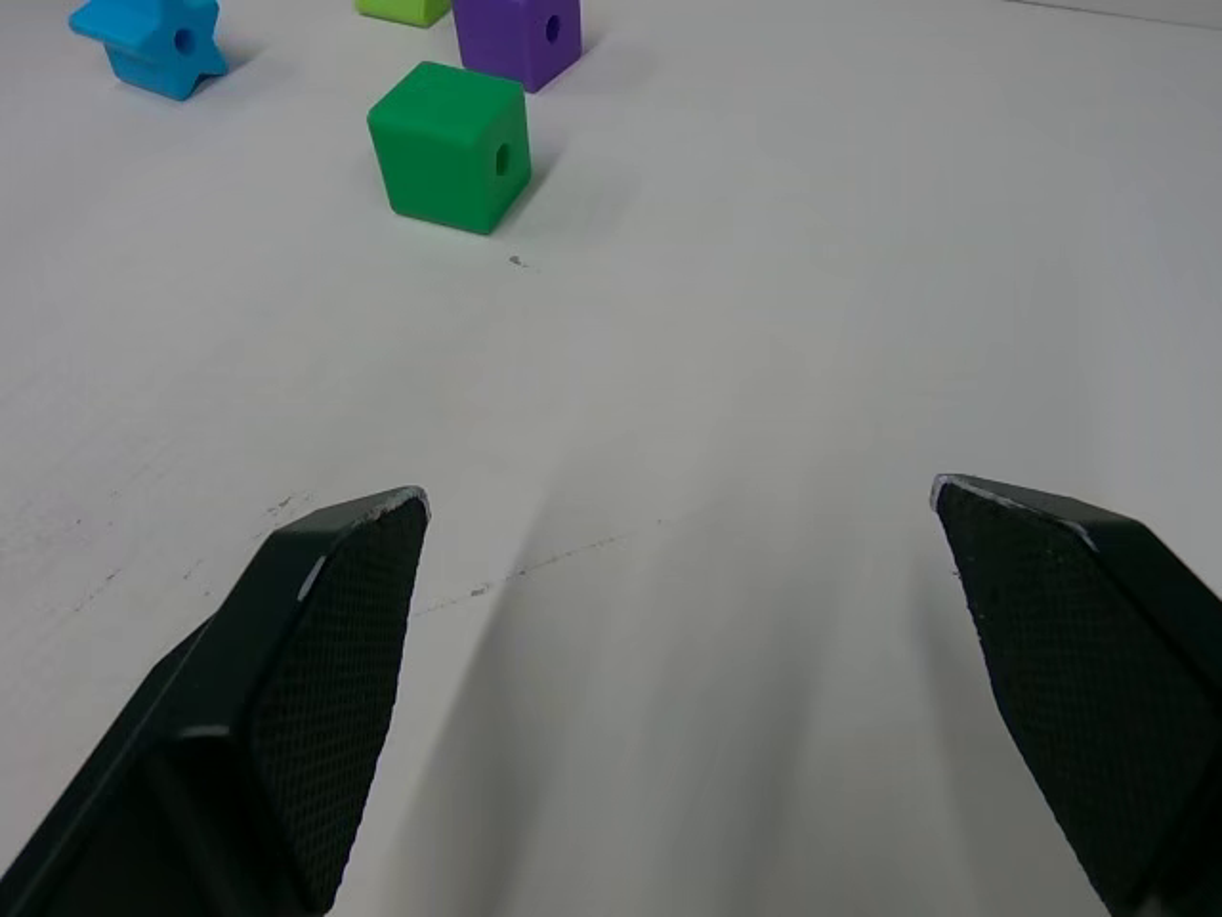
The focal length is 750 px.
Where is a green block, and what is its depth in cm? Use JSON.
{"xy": [447, 132], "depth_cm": 17.2}
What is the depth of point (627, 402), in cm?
16.0
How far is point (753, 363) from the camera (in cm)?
16.6
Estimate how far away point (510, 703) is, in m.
0.123
